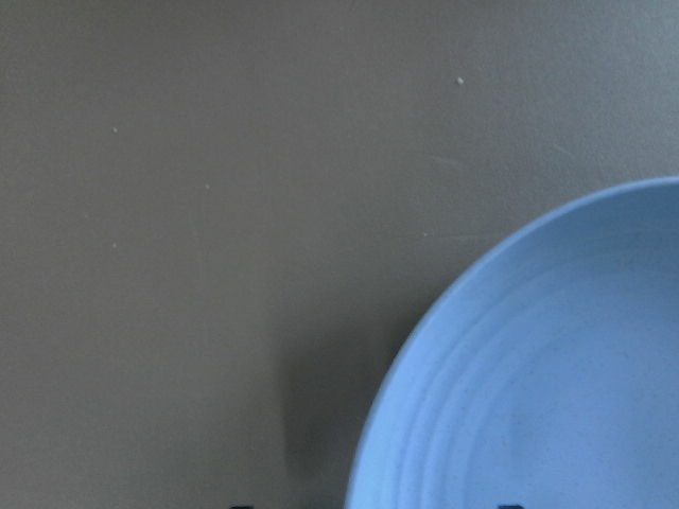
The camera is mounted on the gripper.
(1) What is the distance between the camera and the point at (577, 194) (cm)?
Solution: Roughly 18.3 centimeters.
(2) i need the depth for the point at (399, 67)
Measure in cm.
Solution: Roughly 17.8 centimeters.
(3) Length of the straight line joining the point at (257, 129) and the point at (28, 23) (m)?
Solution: Roughly 0.085 meters.
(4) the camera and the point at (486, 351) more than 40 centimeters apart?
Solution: No.
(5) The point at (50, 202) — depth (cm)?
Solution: Roughly 16.6 centimeters.
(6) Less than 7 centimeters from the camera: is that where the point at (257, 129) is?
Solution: No.
